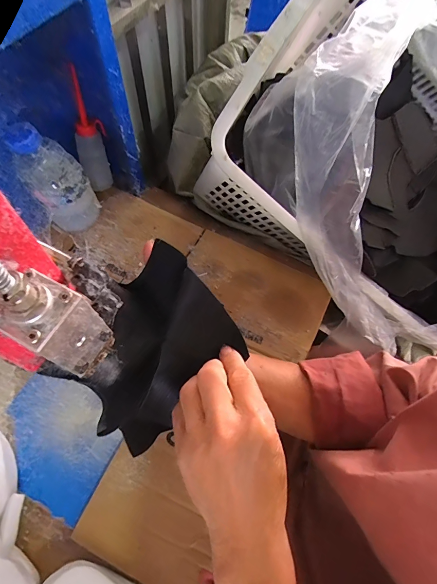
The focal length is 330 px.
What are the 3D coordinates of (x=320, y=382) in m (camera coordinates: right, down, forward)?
(0.099, 0.088, 0.323)

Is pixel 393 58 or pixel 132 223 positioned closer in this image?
pixel 393 58

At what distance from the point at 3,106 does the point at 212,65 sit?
1.580 ft

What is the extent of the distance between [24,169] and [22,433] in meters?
0.346

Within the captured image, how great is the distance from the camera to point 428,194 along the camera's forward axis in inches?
22.63

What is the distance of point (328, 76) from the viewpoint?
0.313m

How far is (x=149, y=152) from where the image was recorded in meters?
0.819

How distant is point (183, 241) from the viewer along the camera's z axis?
565mm

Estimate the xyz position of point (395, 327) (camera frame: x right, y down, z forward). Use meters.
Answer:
(0.272, 0.055, 0.508)

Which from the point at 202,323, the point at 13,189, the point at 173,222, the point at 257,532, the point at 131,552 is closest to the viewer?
the point at 257,532

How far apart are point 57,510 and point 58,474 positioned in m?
0.038

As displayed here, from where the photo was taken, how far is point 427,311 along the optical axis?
584mm

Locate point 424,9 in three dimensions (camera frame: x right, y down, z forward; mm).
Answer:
(274, -375, 441)

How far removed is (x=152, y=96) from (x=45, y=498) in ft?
2.757

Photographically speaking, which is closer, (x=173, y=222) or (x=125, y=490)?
(x=125, y=490)

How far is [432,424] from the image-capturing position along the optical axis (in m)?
0.245

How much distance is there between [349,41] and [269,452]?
409mm

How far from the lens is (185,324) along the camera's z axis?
1.000 ft

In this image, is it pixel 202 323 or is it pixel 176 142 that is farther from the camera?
pixel 176 142

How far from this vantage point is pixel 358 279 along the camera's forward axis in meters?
0.486

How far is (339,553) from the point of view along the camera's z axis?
0.339 metres

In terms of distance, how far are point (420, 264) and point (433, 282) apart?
3.7cm

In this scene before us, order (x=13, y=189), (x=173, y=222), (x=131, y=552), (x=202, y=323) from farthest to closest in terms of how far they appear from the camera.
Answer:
(x=173, y=222) > (x=13, y=189) > (x=131, y=552) > (x=202, y=323)
